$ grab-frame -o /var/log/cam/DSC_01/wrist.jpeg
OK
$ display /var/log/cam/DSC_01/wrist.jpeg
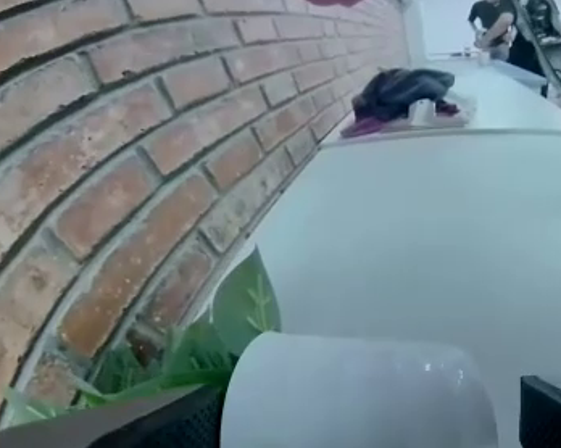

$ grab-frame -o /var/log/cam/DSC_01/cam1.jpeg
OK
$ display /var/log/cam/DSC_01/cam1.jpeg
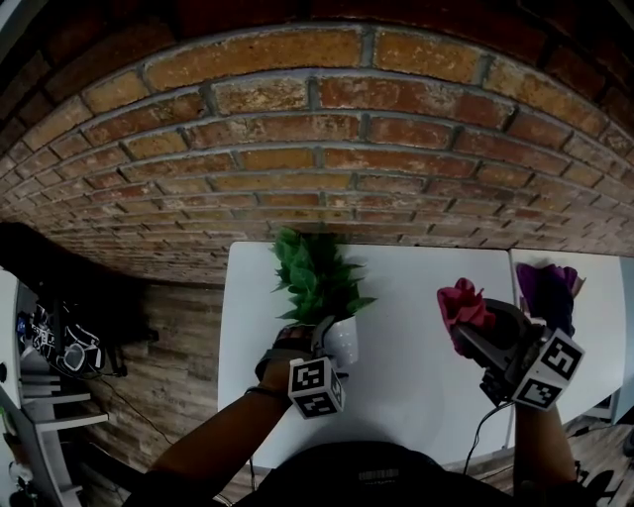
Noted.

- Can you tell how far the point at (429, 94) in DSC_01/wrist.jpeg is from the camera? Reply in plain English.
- Depth: 0.46 meters.
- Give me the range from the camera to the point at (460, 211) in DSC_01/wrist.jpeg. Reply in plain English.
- That's 0.24 meters.
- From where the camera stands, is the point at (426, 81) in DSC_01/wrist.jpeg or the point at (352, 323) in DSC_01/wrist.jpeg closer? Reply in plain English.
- It's the point at (352, 323) in DSC_01/wrist.jpeg.
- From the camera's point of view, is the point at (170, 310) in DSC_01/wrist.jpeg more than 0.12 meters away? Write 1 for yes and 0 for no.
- 1
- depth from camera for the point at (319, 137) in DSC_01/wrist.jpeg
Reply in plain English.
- Its depth is about 0.61 meters.
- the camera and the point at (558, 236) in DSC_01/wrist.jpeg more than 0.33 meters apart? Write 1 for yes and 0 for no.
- 0
